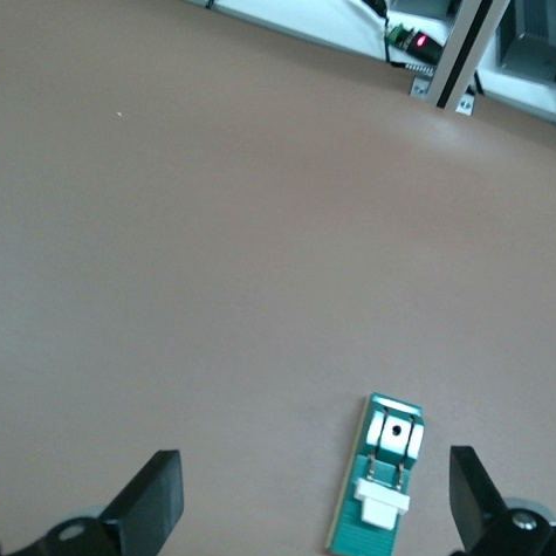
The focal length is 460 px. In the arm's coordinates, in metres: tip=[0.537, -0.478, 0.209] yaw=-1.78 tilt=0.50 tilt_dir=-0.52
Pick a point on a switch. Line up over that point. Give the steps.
Switch: pixel (378, 475)
Going straight down, the gripper lands at: (292, 464)
Gap right in the image ≈ 0.061 m
Gap up in the image ≈ -0.009 m
Image right, in the arm's axes = (cos(yaw), sin(yaw)) = (cos(-1.78), sin(-1.78)) = (-0.208, -0.978)
Image up, in the arm's axes = (-sin(yaw), cos(yaw)) = (0.978, -0.208)
Move = gap right × image right + gap up × image up = 0.061 × (-0.208, -0.978) + (-0.009) × (0.978, -0.208) = (-0.021, -0.058) m
New position = tip + move = (0.537, -0.478) + (-0.021, -0.058) = (0.516, -0.536) m
Distance to move = √((-0.021)² + (-0.058)²) = 0.062 m
Already lined up (within 0.02 m)? 0.062 ≥ 0.02, so no
